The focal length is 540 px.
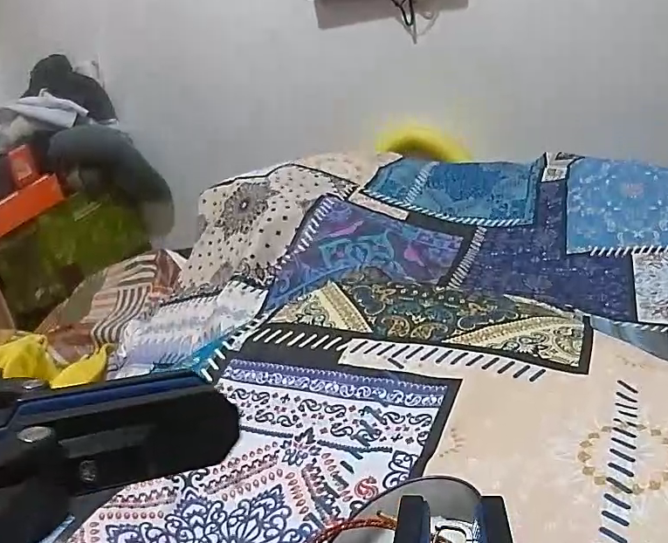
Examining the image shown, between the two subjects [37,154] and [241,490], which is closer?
[241,490]

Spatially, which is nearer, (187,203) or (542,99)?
(542,99)

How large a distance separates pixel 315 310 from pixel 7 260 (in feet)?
5.430

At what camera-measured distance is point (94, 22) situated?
5.462 feet

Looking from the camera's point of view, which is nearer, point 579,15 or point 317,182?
point 317,182

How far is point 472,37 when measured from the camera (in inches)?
51.16

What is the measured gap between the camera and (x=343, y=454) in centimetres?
29.9

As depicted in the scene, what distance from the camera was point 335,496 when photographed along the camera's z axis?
266 mm

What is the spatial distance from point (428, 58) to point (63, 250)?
1.218m

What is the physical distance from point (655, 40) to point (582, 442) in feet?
4.215

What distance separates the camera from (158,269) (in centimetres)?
116.9

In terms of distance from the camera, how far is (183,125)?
1734 millimetres

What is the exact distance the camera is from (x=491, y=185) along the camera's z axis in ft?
2.679

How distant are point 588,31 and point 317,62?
73.8 centimetres

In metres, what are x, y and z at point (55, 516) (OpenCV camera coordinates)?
(-0.054, 0.041, 0.083)

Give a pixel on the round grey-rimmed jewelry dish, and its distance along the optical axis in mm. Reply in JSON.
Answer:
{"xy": [449, 491], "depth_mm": 211}

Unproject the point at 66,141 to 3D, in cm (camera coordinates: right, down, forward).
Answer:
(-88.3, -45.6, 159.0)

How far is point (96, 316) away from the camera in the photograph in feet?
3.788
